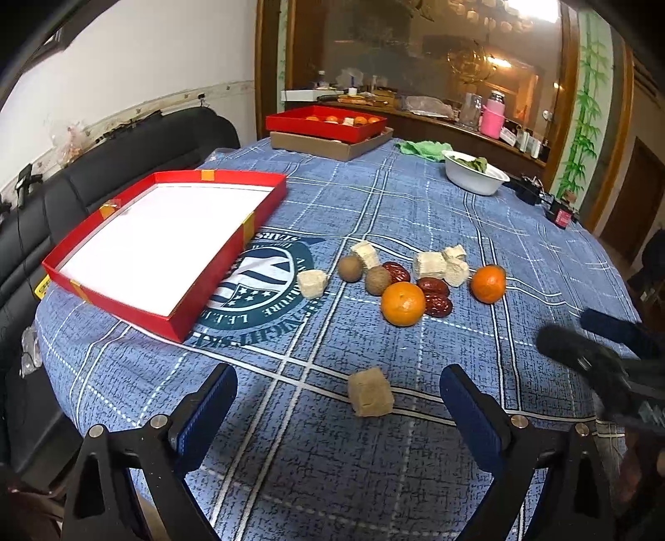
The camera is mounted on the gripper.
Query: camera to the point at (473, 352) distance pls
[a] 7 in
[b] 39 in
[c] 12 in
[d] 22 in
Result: a
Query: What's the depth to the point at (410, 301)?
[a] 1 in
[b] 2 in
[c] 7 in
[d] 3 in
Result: c
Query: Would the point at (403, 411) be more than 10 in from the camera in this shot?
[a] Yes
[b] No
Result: b
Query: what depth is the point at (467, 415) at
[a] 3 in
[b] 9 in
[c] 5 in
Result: a
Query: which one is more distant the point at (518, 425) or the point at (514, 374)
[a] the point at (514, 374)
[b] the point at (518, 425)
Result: a
